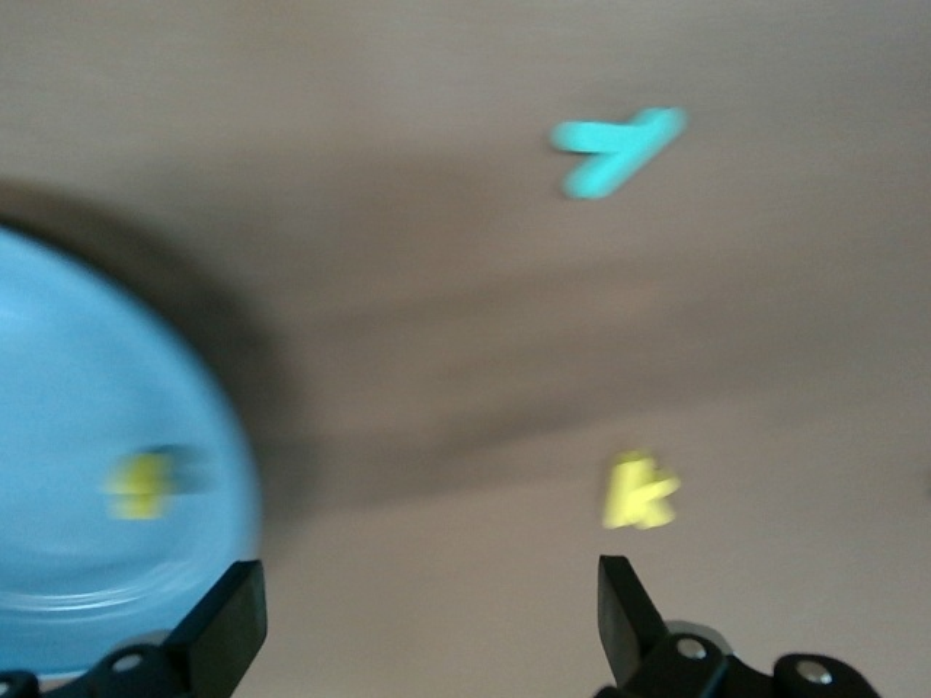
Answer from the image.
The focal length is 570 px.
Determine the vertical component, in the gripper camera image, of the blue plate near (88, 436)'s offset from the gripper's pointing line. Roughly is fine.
To line the gripper up with the blue plate near (88, 436) in its own frame, it must move 3 centimeters up.

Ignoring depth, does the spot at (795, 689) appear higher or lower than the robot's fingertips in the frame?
In the frame, the spot at (795, 689) appears lower than the robot's fingertips.

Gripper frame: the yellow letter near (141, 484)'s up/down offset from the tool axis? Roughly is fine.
To bring the jaws onto the yellow letter near (141, 484) vertically in the wrist view, the gripper should travel 1 centimeter up.

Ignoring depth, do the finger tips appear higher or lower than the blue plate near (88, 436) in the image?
In the image, the finger tips appear lower than the blue plate near (88, 436).

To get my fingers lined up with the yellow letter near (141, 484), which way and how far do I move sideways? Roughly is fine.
The horizontal offset in the image from the tool tip to the yellow letter near (141, 484) is 11 centimeters left.

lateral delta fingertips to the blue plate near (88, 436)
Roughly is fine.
Relative to the jaws, the side-to-side position of the blue plate near (88, 436) is 13 centimeters left.

